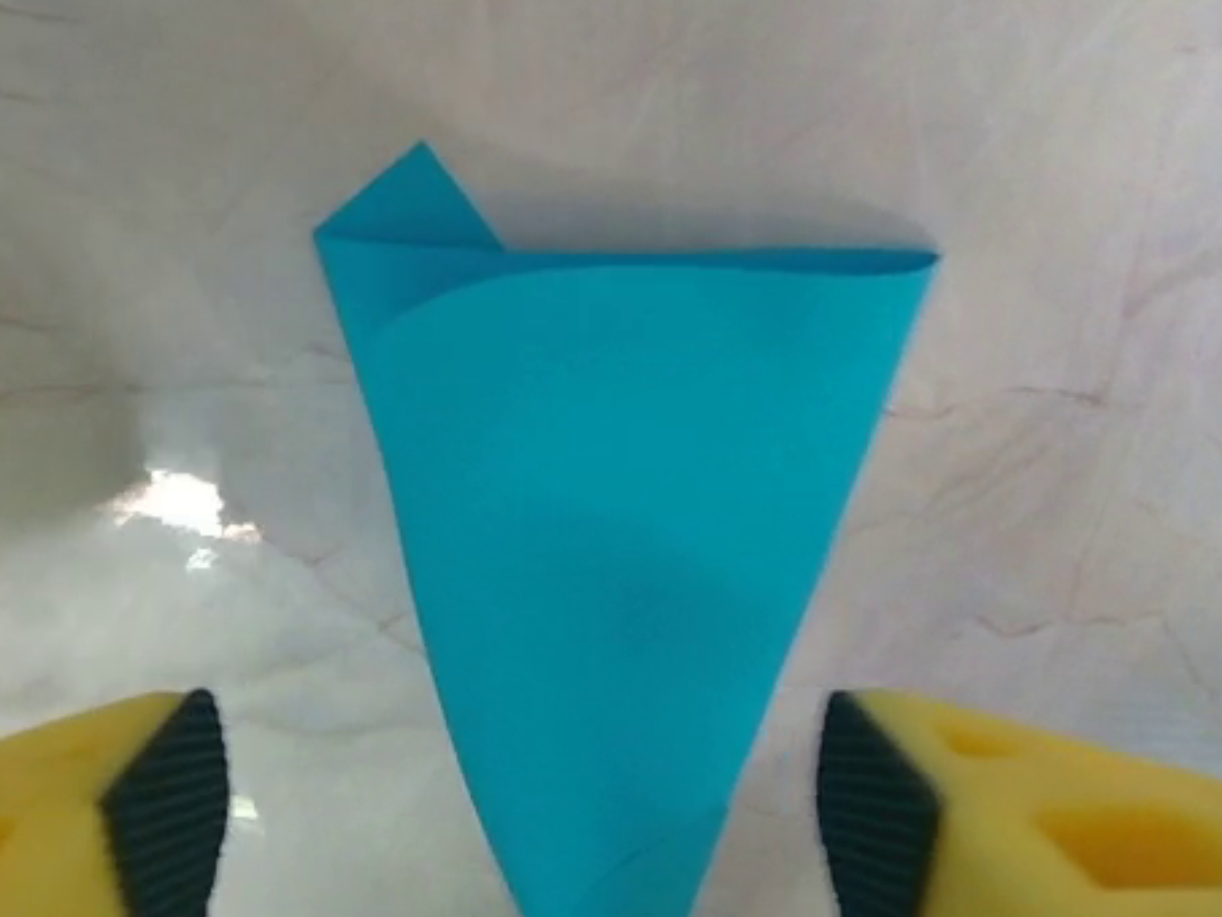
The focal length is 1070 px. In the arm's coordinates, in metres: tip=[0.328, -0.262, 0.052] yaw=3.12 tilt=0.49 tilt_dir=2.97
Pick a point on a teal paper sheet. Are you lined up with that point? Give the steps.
Teal paper sheet: at (623, 436)
Spot straight below the gripper: (373, 524)
Gap right in the picture ~ 0.029 m
Gap up in the picture ~ 0.006 m
Picture right, in the arm's axes = (cos(yaw), sin(yaw)) = (cos(3.12), sin(3.12)) = (-1.000, 0.022)
Picture up, in the arm's axes = (-sin(yaw), cos(yaw)) = (-0.022, -1.000)
Move = gap right * picture right + gap up * picture up = 0.029 * (-1.000, 0.022) + 0.006 * (-0.022, -1.000) = (-0.029, -0.005) m
New position = tip + move = (0.328, -0.262) + (-0.029, -0.005) = (0.299, -0.267) m
Length of the move = sqrt((-0.029)**2 + (-0.005)**2) = 0.029 m
Lined up (within 0.02 m)? 0.029 >= 0.02, so no
